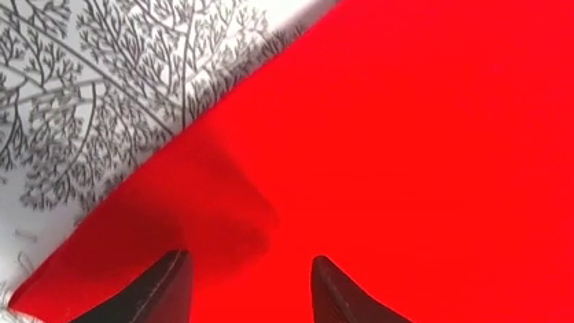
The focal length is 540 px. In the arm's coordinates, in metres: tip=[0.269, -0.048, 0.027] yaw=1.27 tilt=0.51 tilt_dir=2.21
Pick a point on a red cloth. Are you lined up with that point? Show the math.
Red cloth: at (479, 134)
Spot straight below the gripper: (233, 243)
Offset right in the picture ≈ 0.079 m
Offset up in the picture ≈ 0.027 m
Picture right, in the arm's axes = (cos(yaw), sin(yaw)) = (cos(1.27), sin(1.27)) = (0.296, 0.955)
Picture up, in the arm's axes = (-sin(yaw), cos(yaw)) = (-0.955, 0.296)
Move = offset right × picture right + offset up × picture up = 0.079 × (0.296, 0.955) + 0.027 × (-0.955, 0.296) = (-0.002, 0.083) m
Target = tip + move = (0.269, -0.048) + (-0.002, 0.083) = (0.267, 0.035) m
Length of the move = √((-0.002)² + 0.083²) = 0.083 m
Lined up (within 0.02 m)? 0.083 ≥ 0.02, so no
